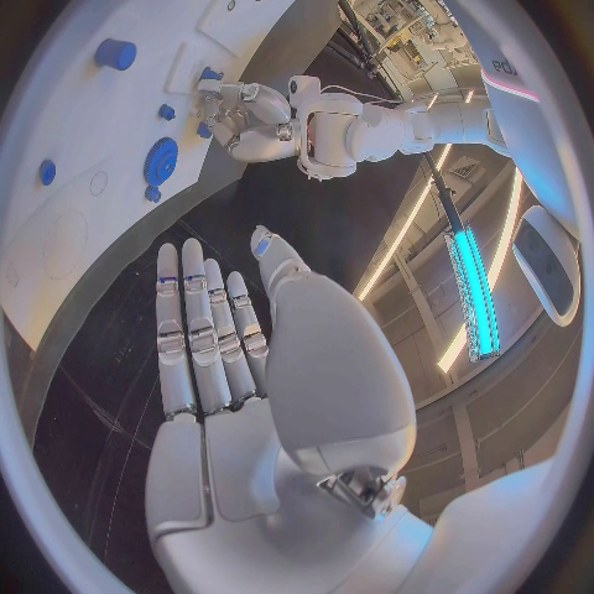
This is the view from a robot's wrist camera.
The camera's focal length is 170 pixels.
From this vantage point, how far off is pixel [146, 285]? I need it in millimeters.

621 mm

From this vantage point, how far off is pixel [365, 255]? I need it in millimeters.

1331 mm

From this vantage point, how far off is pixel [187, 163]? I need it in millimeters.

250 mm

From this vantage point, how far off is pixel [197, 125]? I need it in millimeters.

200 mm

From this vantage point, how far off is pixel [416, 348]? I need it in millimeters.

2203 mm

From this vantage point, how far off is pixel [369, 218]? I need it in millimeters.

1218 mm

